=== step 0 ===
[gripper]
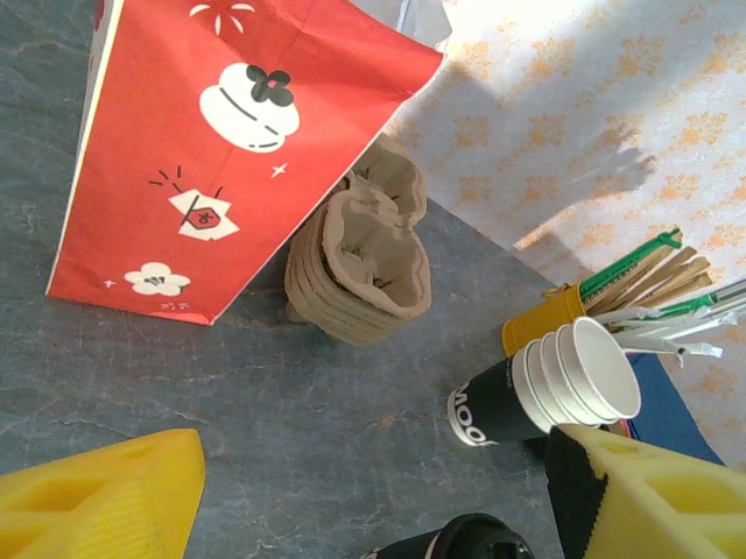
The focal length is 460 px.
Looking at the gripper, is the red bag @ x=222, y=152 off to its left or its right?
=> Left
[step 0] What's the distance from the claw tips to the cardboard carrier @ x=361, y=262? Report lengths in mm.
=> Around 322 mm
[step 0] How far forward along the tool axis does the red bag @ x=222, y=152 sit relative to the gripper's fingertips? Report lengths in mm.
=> Around 140 mm
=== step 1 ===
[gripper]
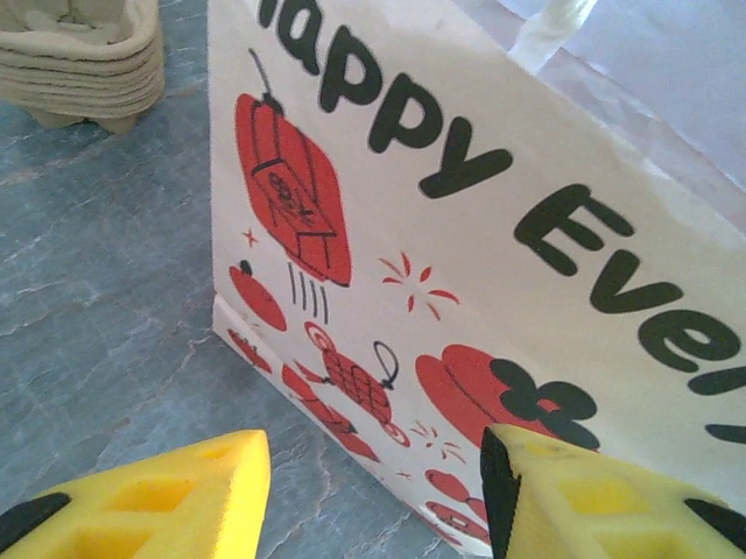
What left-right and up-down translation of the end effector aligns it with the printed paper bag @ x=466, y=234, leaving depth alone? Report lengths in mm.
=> Right by 20 mm / up by 38 mm
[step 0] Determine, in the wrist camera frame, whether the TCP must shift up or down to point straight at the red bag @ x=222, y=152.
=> Up
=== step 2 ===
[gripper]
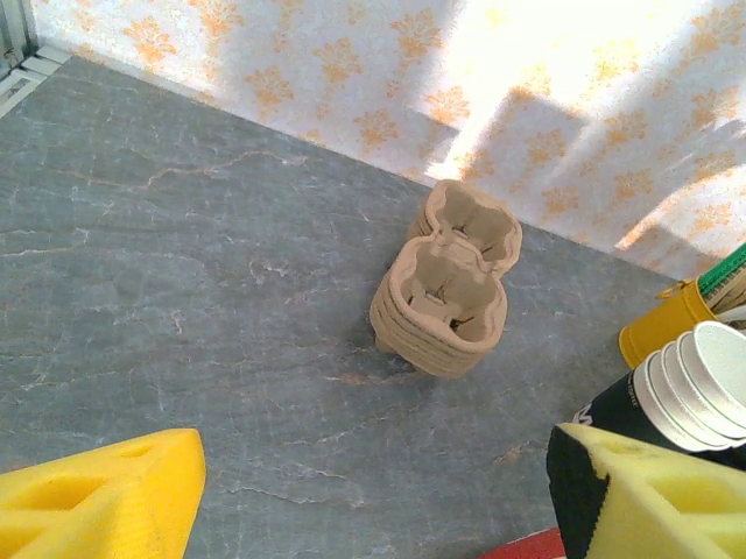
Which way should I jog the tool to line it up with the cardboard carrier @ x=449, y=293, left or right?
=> Right
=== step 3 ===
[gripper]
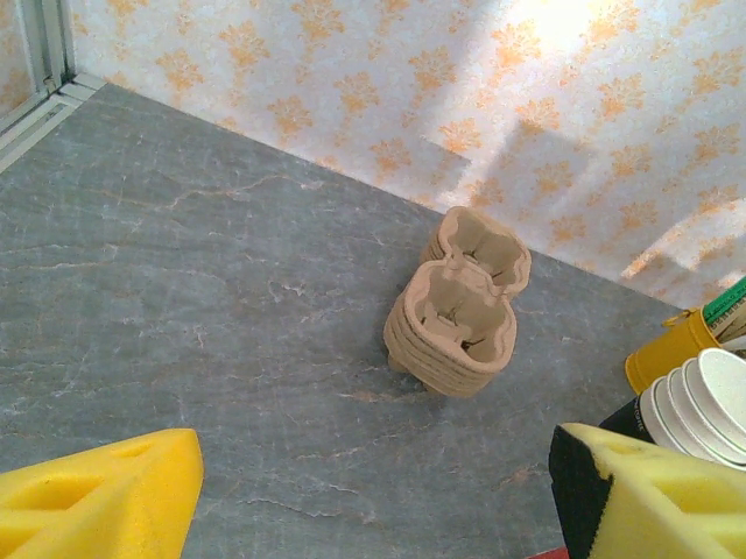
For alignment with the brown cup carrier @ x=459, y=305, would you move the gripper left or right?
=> Right
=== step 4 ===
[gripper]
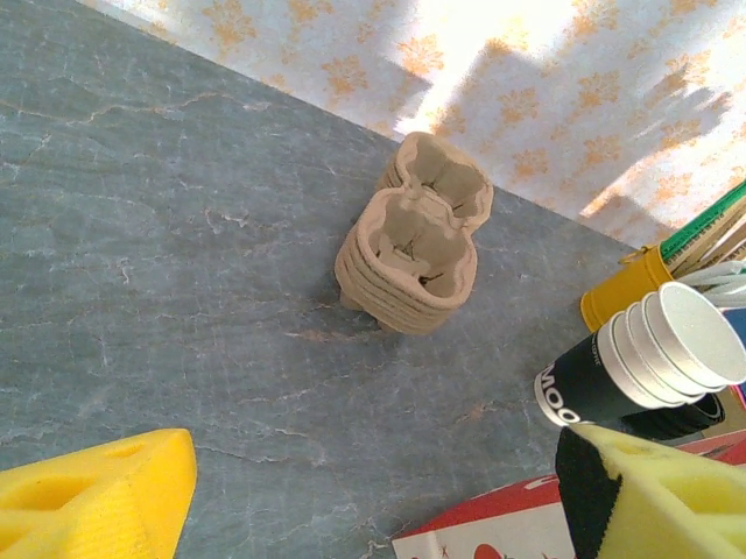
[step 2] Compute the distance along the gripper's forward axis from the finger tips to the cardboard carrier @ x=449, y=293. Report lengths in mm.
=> Around 317 mm
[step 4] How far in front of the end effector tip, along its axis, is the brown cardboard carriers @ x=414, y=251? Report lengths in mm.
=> Around 320 mm
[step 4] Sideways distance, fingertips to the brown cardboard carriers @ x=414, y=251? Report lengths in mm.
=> Right by 37 mm
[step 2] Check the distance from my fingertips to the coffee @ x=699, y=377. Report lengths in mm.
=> Around 348 mm
